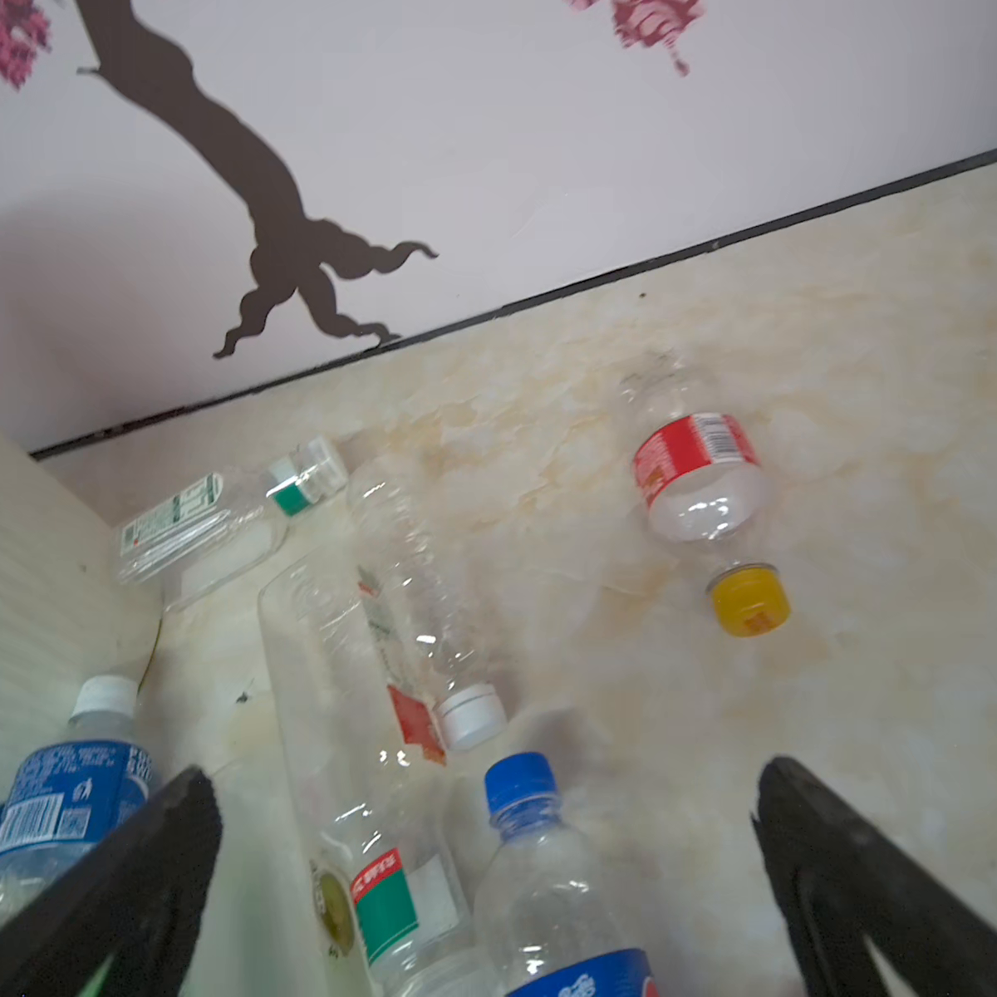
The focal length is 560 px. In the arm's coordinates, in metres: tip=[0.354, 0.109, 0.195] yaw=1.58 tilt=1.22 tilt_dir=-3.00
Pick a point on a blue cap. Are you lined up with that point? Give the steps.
Blue cap: at (522, 780)
Spot straight below the gripper: (631, 916)
Gap right in the picture ≈ -0.034 m
Gap up in the picture ≈ 0.041 m
Picture right, in the arm's axes = (cos(yaw), sin(yaw)) = (cos(1.58), sin(1.58)) = (-0.009, 1.000)
Picture up, in the arm's axes = (-sin(yaw), cos(yaw)) = (-1.000, -0.009)
Move = gap right × picture right + gap up × picture up = -0.034 × (-0.009, 1.000) + 0.041 × (-1.000, -0.009) = (-0.041, -0.034) m
Target = tip + move = (0.354, 0.109) + (-0.041, -0.034) = (0.313, 0.075) m
Distance to move = √((-0.041)² + (-0.034)²) = 0.053 m
Lined up (within 0.02 m)? 0.053 ≥ 0.02, so no
